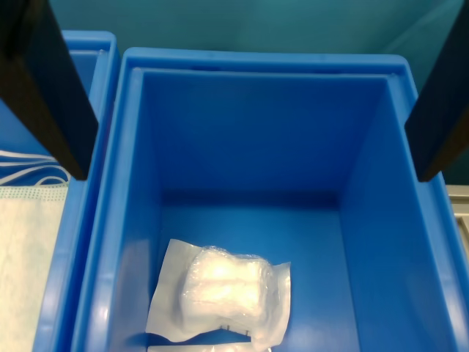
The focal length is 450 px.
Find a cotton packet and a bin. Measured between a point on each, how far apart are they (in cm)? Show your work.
Cotton packet: at (223, 294), depth: about 26.6 cm
Bin: at (382, 220), depth: about 25.3 cm
Difference across the image: about 9.9 cm
Depth difference = 26.6 - 25.3 = 1.3 cm
Straight-line distance = sqrt(difference across the image^2 + depth difference^2) = sqrt(9.9^2 + 1.3^2) = 10.0 cm
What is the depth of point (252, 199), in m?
0.34
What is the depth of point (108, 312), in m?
0.17
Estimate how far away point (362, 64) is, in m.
0.24
